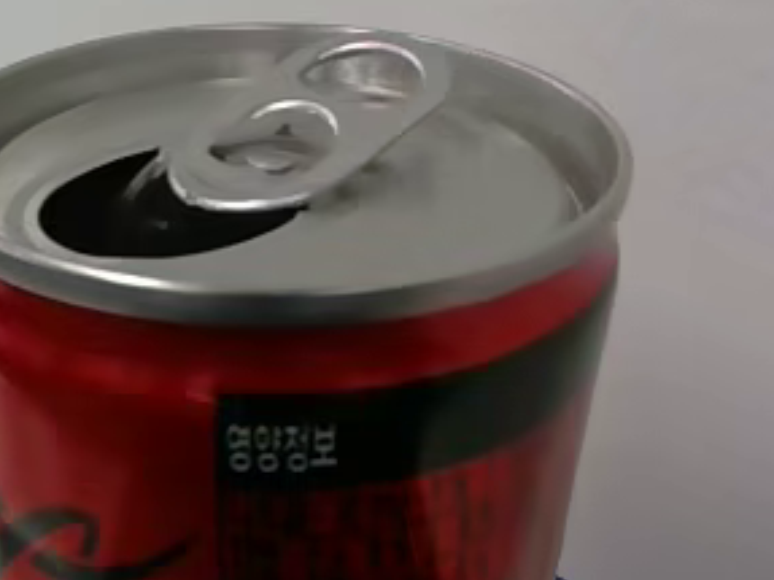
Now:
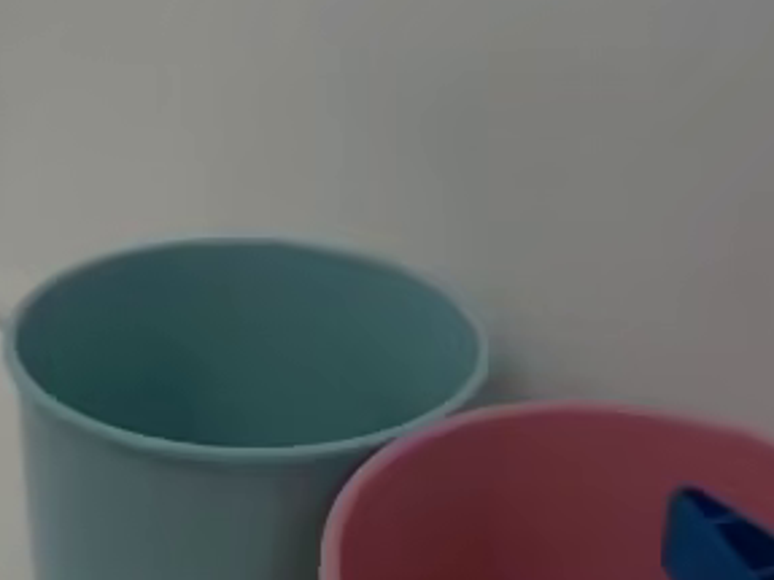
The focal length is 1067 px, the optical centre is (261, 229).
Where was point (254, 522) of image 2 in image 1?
out of view
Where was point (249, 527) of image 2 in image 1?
out of view
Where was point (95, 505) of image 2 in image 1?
out of view
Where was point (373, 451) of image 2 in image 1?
out of view
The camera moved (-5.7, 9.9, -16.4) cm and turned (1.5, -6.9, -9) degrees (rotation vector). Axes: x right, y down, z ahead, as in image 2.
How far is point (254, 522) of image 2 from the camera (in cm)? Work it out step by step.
Match in image 1: out of view, so can't triangulate
Estimated depth ≈ 29.6 cm
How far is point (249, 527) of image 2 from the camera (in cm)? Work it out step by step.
Match in image 1: out of view, so can't triangulate
Estimated depth ≈ 29.7 cm
